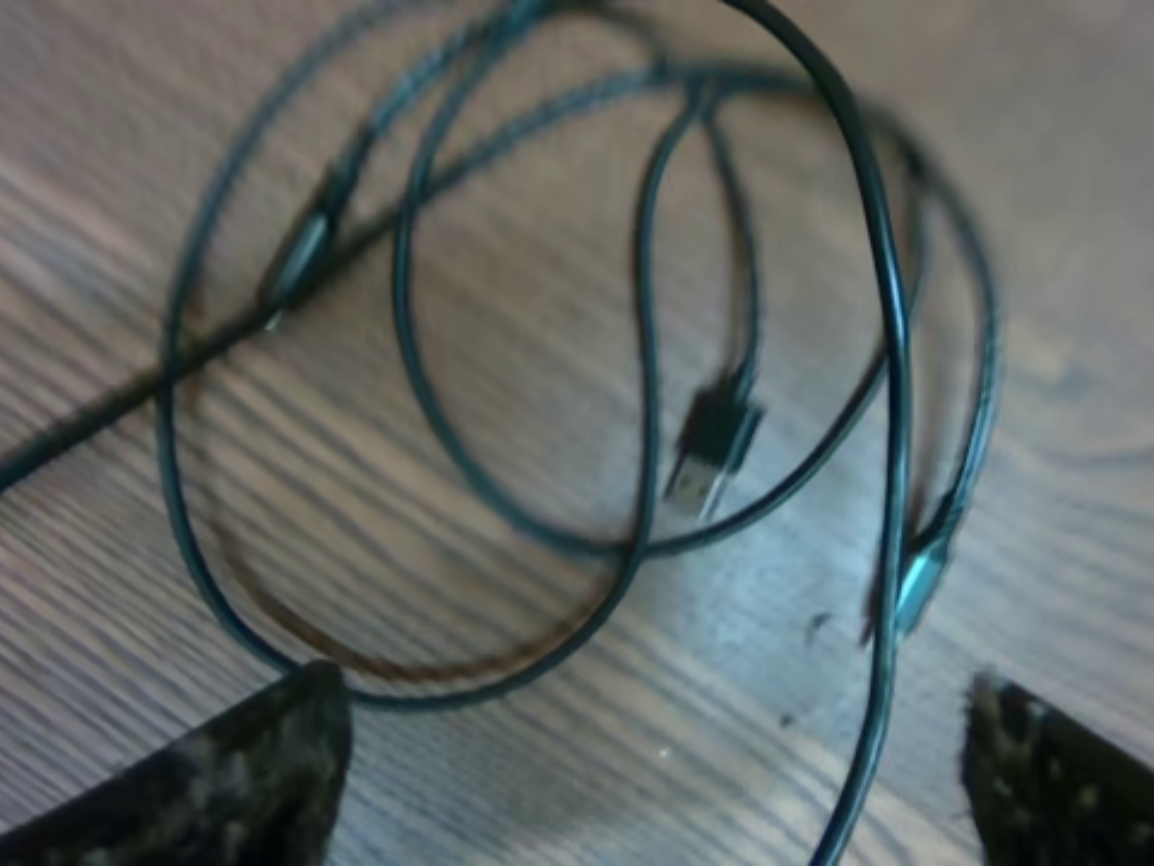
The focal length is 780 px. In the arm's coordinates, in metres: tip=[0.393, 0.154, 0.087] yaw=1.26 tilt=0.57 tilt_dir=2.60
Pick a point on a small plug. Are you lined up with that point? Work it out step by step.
Small plug: at (727, 417)
Where the gripper would land: (605, 610)
Offset right in the image ≈ 0.028 m
Offset up in the image ≈ 0.047 m
Image right, in the arm's axes = (cos(yaw), sin(yaw)) = (cos(1.26), sin(1.26)) = (0.306, 0.952)
Image up, in the arm's axes = (-sin(yaw), cos(yaw)) = (-0.952, 0.306)
Move = offset right × image right + offset up × image up = 0.028 × (0.306, 0.952) + 0.047 × (-0.952, 0.306) = (-0.036, 0.041) m
New position = tip + move = (0.393, 0.154) + (-0.036, 0.041) = (0.357, 0.195) m
Length of the move = √((-0.036)² + 0.041²) = 0.055 m
Lined up (within 0.02 m)? 0.055 ≥ 0.02, so no
